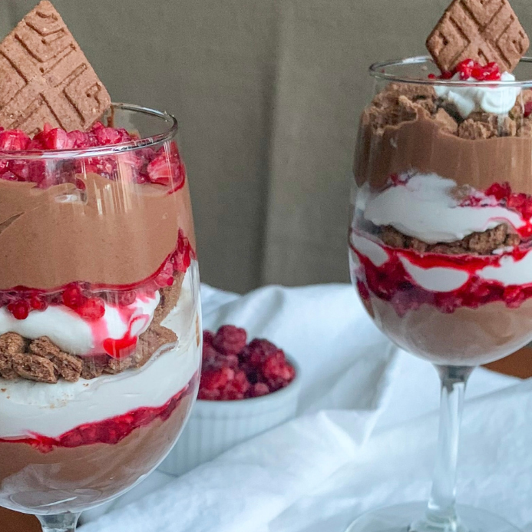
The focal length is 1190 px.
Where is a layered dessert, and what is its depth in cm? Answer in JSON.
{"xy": [37, 285], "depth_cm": 28.3}
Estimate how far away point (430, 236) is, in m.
0.370
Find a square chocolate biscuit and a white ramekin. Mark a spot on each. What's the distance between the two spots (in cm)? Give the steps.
Square chocolate biscuit: pixel (40, 77), depth ≈ 32.6 cm
White ramekin: pixel (229, 424), depth ≈ 45.6 cm
Gap in the image plane ≈ 12.4 cm
Depth gap = 45.6 - 32.6 = 13.0 cm
Distance = √(gap in the image plane² + depth gap²) = √(12.4² + 13.0²) = 18.0 cm
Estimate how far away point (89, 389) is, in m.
0.291
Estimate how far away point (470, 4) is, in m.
0.400
